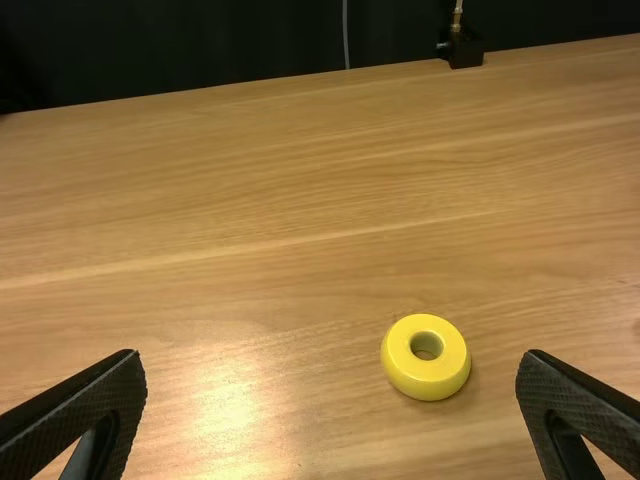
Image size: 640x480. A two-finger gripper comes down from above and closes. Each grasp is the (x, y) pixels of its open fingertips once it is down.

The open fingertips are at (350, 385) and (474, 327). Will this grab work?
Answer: Yes

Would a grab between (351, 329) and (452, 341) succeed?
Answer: No

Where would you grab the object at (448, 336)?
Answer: [[364, 349], [487, 381]]

